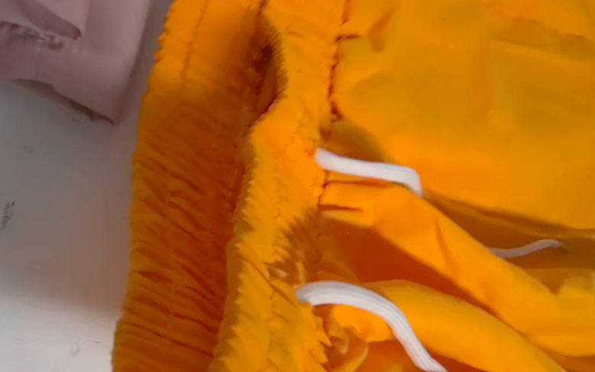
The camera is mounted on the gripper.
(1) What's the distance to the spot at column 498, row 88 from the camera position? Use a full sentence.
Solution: The spot at column 498, row 88 appears at a camera distance of 29 centimeters.
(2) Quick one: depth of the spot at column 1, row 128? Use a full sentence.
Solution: The camera sees the spot at column 1, row 128 at a depth of 17 centimeters.
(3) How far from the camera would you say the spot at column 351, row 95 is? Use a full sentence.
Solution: Along the camera's viewing axis, the spot at column 351, row 95 is 24 centimeters out.
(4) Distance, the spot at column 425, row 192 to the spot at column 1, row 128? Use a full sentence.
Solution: From the spot at column 425, row 192 to the spot at column 1, row 128 it is 19 centimeters.
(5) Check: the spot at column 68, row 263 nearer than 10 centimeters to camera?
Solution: no
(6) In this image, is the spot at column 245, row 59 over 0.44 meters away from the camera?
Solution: no
